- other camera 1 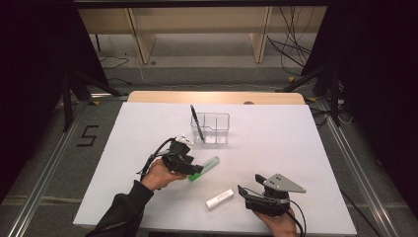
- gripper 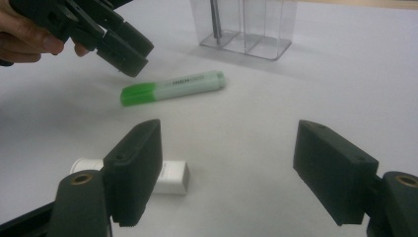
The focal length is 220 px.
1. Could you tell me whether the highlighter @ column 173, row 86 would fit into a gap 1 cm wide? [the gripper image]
no
